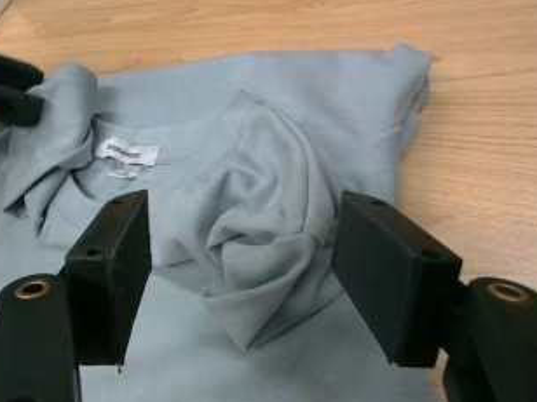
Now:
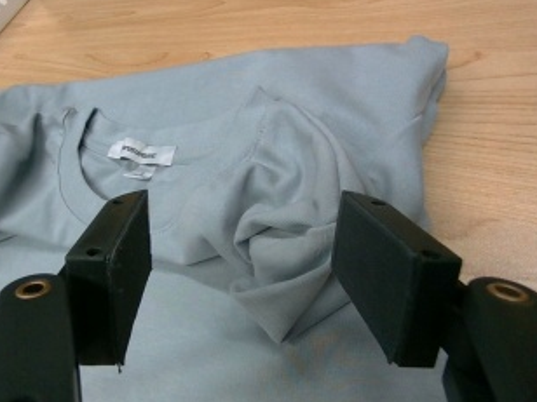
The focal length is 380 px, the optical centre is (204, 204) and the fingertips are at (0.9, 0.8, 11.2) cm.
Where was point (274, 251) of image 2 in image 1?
[243, 258]
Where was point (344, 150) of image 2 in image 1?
[317, 159]
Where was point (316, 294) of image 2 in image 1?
[280, 304]
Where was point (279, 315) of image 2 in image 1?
[244, 323]
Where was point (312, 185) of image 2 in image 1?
[283, 193]
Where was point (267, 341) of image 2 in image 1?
[234, 348]
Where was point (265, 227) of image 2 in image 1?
[237, 233]
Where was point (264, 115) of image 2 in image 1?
[244, 119]
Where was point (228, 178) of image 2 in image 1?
[206, 181]
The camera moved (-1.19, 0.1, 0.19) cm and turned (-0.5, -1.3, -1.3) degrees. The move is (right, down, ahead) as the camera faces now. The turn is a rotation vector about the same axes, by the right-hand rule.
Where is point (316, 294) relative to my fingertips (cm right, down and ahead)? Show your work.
Same point in image 1: (280, 304)
Lens distortion: small
Corrected for the turn = (280, 304) rotated by (0.5, 1.3, 1.3) degrees = (287, 303)
Disparity in x = 287 - 316 = -29 px
Pixels from centre = 287 - 204 = 83 px
Depth = (focal length * move right - pixels from centre * move ahead) / disparity = (380 * (-1.19) - 83 * 0.19) / (-29) = (-452.2 - 15.77) / (-29) = -467.97 / (-29) = 16.1 cm
Right of the camera = (x - centre x) * depth / focal length = (316 - 204) * 16.1 / 380 = 4.7 cm
Down from the camera = (y - centre y) * depth / focal length = (294 - 204) * 16.1 / 380 = 3.8 cm
From the fingertips = (right, down, depth) - fingertips = (4.7, 3.8, 16.1) - (0.9, 0.8, 11.2) = (3.8, 3.0, 4.9) cm
Would closing now pinch that exact spot? no
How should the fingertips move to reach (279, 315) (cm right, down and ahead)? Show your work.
Same point in image 1: (244, 323)
Lens distortion: small
Corrected for the turn = (244, 323) rotated by (0.5, 1.3, 1.3) degrees = (250, 321)
Disparity in x = 250 - 279 = -29 px
Pixels from centre = 250 - 204 = 46 px
Depth = (focal length * move right - pixels from centre * move ahead) / disparity = (380 * (-1.19) - 46 * 0.19) / (-29) = (-452.2 - 8.74) / (-29) = -460.94 / (-29) = 15.9 cm
Right of the camera = (x - centre x) * depth / focal length = (279 - 204) * 15.9 / 380 = 3.1 cm
Down from the camera = (y - centre y) * depth / focal length = (315 - 204) * 15.9 / 380 = 4.6 cm
From the fingertips = (right, down, depth) - fingertips = (3.1, 4.6, 15.9) - (0.9, 0.8, 11.2) = (2.2, 3.8, 4.7) cm
Would closing now pinch that exact spot? no
